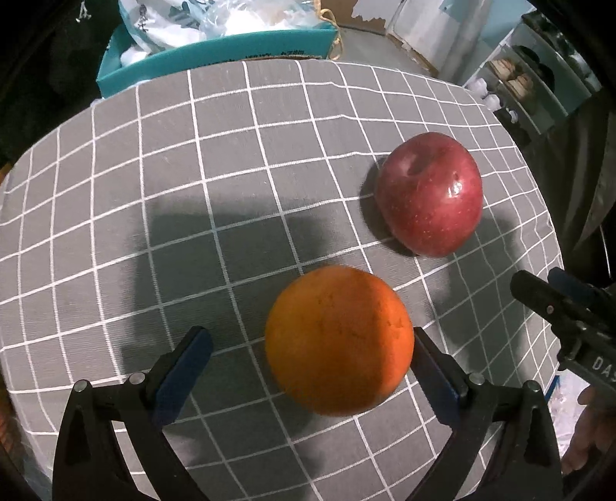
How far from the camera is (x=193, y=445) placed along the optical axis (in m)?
0.09

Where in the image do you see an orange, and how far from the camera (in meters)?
(338, 339), 0.073 meters

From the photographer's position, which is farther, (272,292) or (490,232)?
(490,232)

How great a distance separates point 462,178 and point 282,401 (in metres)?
0.15

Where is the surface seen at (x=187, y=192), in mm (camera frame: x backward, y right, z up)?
(-122, -70, 40)

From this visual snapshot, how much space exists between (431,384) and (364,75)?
0.23 m

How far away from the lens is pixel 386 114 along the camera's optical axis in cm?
16.7

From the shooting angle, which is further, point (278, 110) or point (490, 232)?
point (490, 232)

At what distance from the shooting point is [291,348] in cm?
7.5

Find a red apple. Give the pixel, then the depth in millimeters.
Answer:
[429, 200], 99 millimeters

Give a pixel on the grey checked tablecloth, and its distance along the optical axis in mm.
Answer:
[192, 173], 124 mm

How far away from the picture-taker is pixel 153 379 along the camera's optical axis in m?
0.06

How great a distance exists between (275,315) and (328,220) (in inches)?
2.97

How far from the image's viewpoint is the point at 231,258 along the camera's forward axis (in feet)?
0.41

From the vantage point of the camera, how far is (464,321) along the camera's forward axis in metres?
0.14

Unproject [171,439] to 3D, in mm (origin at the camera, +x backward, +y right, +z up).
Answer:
(-87, -75, -100)

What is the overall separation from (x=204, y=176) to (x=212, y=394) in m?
0.12

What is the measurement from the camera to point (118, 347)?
9.2 centimetres

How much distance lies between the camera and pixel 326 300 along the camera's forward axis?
0.257 feet

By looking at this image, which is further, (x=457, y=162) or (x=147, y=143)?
(x=147, y=143)
